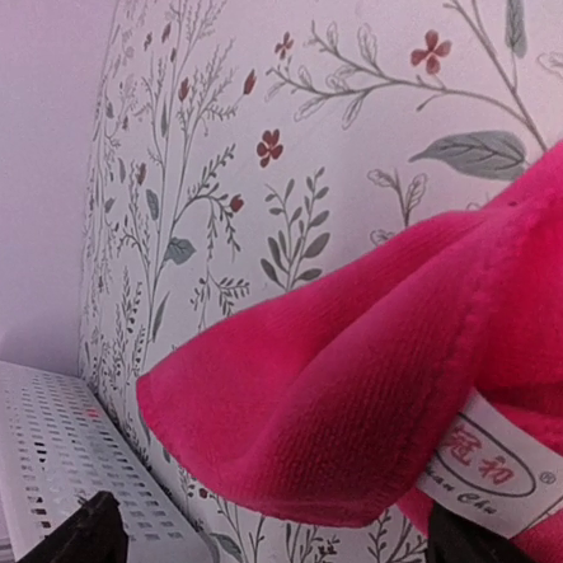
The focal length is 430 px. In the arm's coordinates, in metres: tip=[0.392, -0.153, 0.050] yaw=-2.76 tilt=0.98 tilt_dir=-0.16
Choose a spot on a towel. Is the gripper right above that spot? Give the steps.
Towel: at (310, 407)
Going straight down, the gripper lands at: (275, 517)
Gap right in the picture ≈ 0.015 m
Gap up in the picture ≈ 0.032 m
Picture right, in the arm's axes = (cos(yaw), sin(yaw)) = (cos(-2.76), sin(-2.76)) = (-0.928, -0.372)
Picture up, in the arm's axes = (-sin(yaw), cos(yaw)) = (0.372, -0.928)
Move = gap right · picture right + gap up · picture up = 0.015 · (-0.928, -0.372) + 0.032 · (0.372, -0.928) = (-0.002, -0.035) m
New position = tip + move = (0.392, -0.153) + (-0.002, -0.035) = (0.390, -0.188) m
Length of the move = √((-0.002)² + (-0.035)²) = 0.035 m
Lined up (within 0.02 m)? 0.035 ≥ 0.02, so no
